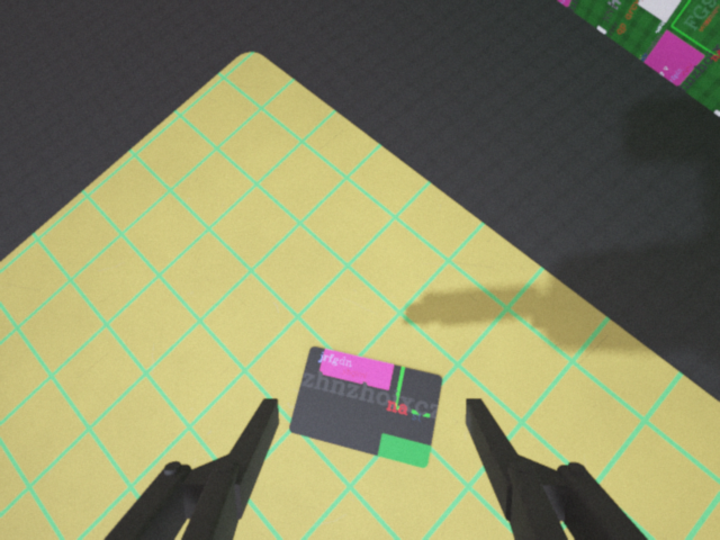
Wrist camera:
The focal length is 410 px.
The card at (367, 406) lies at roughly 10.0 inches from the camera.
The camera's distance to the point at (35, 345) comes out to 11.4 inches.
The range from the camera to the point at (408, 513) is 9.2 inches.
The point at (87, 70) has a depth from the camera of 14.3 inches.
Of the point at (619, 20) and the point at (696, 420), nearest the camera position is the point at (696, 420).
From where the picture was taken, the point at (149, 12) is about 14.8 inches away.
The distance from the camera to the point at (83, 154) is 13.2 inches.
